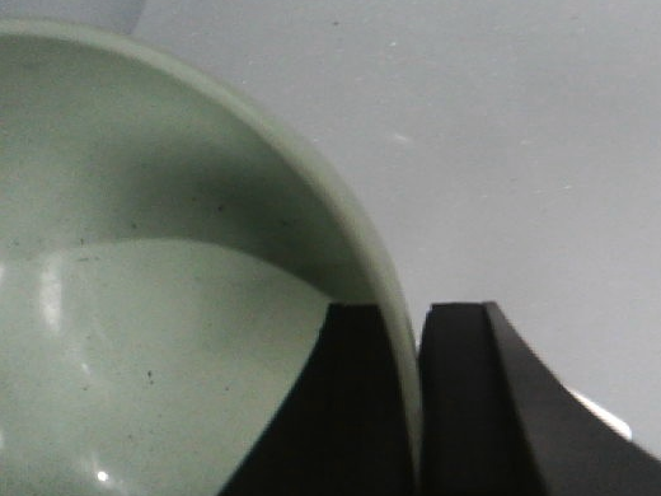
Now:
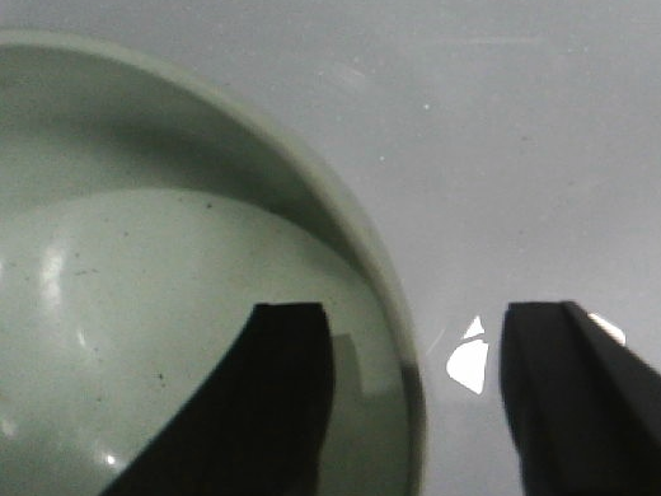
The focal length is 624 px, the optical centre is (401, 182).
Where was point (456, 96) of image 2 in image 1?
[466, 151]
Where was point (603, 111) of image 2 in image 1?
[563, 162]
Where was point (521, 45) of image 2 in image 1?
[509, 118]
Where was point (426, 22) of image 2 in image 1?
[446, 102]
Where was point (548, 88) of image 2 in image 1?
[527, 146]
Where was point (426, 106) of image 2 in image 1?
[445, 157]
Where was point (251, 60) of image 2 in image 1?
[327, 126]
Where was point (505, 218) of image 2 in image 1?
[499, 234]
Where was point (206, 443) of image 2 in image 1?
on the gripper
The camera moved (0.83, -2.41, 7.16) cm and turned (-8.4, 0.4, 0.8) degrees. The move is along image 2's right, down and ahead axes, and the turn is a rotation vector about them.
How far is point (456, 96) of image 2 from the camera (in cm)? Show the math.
In image 1: (466, 151)
Lens distortion: small
Corrected for the turn = (466, 151) rotated by (8.4, -0.4, -0.8) degrees = (462, 57)
Disparity in y = 57 − 96 = -39 px
Pixels from centre = 57 − 182 = -125 px
Depth = (focal length × move down − pixels from centre × move ahead) / disparity = (624 × (-2.41) − (-125) × 7.16) / (-39) = (-1503.84 − (-895)) / (-39) = -608.84 / (-39) = 15.6 cm
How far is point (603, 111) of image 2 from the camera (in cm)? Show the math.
In image 1: (563, 162)
Lens distortion: small
Corrected for the turn = (563, 162) rotated by (8.4, -0.4, -0.8) degrees = (560, 67)
Disparity in y = 67 − 111 = -44 px
Pixels from centre = 67 − 182 = -115 px
Depth = (focal length × move down − pixels from centre × move ahead) / disparity = (624 × (-2.41) − (-115) × 7.16) / (-44) = (-1503.84 − (-823.4)) / (-44) = -680.44 / (-44) = 15.5 cm
